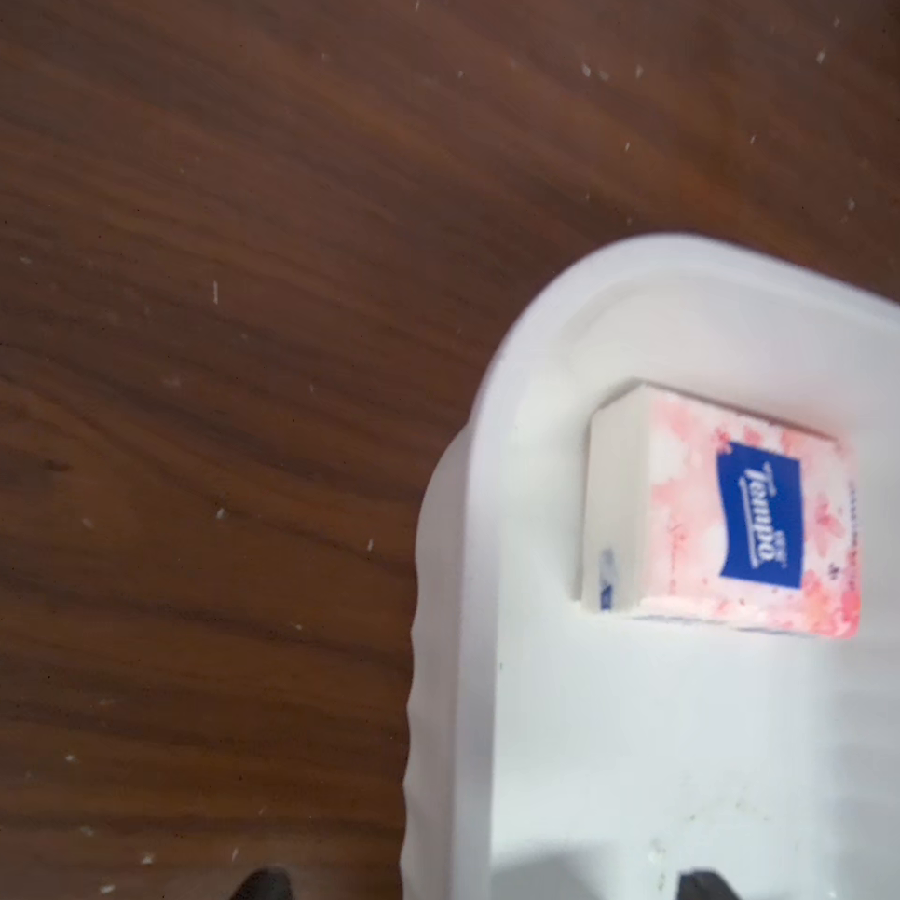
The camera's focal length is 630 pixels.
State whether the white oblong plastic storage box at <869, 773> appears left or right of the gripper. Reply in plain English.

Easy: right.

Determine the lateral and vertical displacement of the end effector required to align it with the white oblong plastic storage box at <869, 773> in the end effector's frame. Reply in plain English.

Move the gripper 116 mm to the right and 65 mm down.

